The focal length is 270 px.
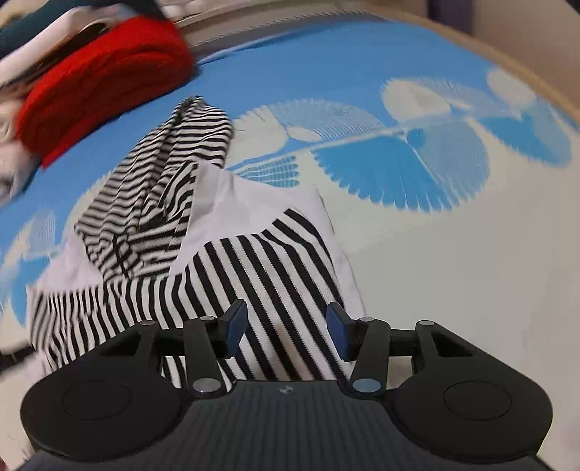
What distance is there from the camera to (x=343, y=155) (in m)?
0.339

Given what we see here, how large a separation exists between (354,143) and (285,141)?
3.91 inches

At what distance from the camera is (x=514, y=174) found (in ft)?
0.904

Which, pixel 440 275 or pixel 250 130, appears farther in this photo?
pixel 250 130

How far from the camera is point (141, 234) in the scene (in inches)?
11.76

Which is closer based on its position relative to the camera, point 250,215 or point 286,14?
point 250,215

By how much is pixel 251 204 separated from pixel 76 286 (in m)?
0.273

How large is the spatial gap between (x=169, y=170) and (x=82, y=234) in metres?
0.169

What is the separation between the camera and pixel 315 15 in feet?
2.891

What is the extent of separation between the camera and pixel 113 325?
24.8 centimetres

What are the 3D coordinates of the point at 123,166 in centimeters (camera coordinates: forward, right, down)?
(39.9, -28.5, -13.4)

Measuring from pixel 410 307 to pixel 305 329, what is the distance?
9.7cm

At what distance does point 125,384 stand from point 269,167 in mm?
330

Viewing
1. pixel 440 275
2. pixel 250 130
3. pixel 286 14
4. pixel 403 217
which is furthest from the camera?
pixel 286 14

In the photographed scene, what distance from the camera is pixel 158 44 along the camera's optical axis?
19.68 inches

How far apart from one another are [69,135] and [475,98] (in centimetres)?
103.6

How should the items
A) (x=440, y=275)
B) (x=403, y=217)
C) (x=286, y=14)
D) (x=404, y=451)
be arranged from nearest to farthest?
1. (x=404, y=451)
2. (x=440, y=275)
3. (x=403, y=217)
4. (x=286, y=14)

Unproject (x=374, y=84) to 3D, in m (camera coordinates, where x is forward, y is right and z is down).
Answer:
(0.442, 0.169, -0.309)

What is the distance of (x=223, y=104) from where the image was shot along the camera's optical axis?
1.596 ft

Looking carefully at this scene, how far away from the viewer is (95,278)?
294 millimetres

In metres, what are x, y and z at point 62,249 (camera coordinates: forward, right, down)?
(0.352, -0.390, 0.010)

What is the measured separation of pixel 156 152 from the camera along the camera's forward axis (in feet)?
1.222

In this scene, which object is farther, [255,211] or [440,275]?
[255,211]
